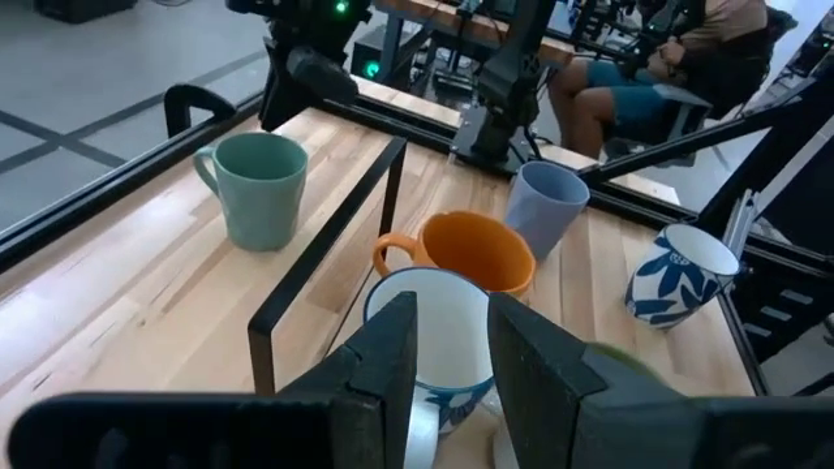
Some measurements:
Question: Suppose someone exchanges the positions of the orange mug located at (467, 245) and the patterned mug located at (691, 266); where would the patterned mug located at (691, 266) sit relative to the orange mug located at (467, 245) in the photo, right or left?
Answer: left

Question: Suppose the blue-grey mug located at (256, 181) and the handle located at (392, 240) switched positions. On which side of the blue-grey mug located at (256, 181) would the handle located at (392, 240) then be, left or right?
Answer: left

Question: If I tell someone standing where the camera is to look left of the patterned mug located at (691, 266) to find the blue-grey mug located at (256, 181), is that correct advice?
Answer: yes

